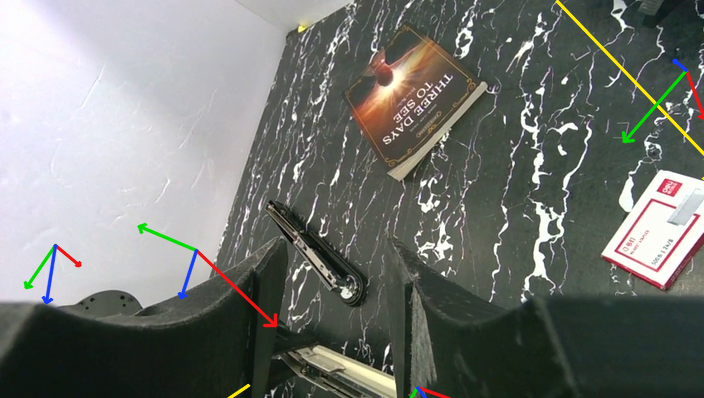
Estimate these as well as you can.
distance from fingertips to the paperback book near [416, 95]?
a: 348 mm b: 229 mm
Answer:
a: 348 mm
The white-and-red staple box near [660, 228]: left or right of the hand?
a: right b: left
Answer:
a: right
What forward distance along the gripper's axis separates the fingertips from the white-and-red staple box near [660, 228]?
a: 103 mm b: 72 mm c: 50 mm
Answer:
c: 50 mm
